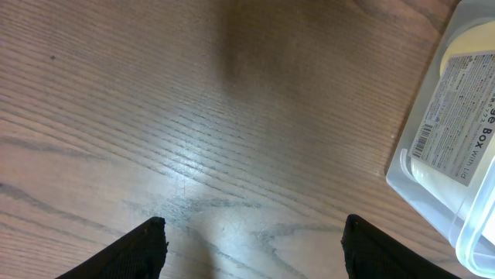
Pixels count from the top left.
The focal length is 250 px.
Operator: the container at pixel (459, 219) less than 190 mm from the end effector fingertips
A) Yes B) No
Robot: A)
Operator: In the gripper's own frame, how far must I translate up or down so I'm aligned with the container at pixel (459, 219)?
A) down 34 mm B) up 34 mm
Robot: A)
